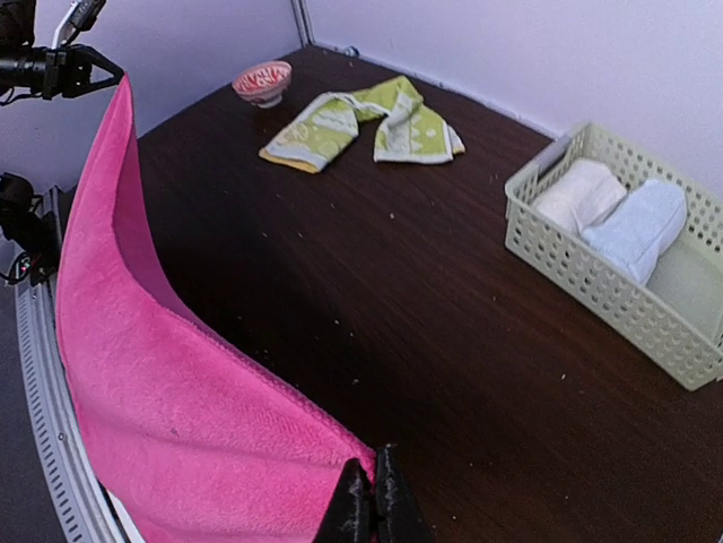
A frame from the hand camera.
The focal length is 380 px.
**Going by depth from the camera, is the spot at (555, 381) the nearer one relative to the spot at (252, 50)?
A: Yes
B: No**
A

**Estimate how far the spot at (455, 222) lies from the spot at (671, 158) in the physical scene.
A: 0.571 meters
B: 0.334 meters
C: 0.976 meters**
B

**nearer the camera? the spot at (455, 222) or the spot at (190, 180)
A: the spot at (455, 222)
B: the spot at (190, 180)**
A

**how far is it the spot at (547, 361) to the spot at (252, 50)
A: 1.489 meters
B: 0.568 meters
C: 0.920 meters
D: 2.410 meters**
C

